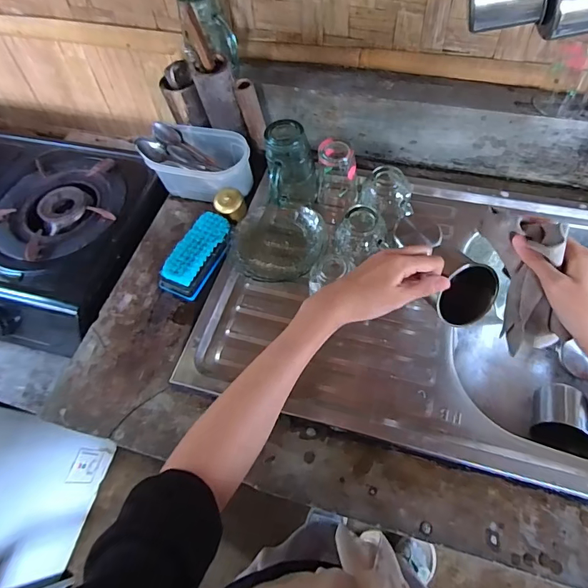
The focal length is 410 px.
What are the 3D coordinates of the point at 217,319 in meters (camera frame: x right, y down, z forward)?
(-0.102, 0.030, 0.587)

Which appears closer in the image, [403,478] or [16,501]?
[403,478]

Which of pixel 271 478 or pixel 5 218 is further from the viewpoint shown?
pixel 5 218

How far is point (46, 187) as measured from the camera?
2.509ft

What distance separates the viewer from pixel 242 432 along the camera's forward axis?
0.379 metres

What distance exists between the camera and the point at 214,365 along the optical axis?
56.2 centimetres

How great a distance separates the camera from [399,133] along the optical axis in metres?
0.622

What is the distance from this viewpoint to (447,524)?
455mm

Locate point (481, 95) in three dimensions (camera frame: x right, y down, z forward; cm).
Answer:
(28.2, -29.9, 56.2)

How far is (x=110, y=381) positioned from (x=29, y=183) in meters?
0.444

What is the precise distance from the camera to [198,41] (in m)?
0.548

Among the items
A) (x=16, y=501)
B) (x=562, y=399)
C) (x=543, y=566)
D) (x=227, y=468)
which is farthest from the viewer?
(x=16, y=501)

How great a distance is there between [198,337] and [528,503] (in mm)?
430

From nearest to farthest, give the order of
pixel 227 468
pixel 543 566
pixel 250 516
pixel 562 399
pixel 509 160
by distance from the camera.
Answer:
1. pixel 227 468
2. pixel 543 566
3. pixel 562 399
4. pixel 509 160
5. pixel 250 516

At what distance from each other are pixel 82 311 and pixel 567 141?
75.6 centimetres

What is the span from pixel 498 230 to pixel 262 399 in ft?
0.872

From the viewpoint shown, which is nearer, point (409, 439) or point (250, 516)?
point (409, 439)

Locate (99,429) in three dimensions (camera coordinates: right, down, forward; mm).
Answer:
(-233, 159, 550)

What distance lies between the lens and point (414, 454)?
484 mm

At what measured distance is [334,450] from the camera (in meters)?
0.498

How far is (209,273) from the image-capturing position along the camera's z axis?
2.022ft

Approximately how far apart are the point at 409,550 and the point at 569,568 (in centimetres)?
83.8

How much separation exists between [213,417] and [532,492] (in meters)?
0.351
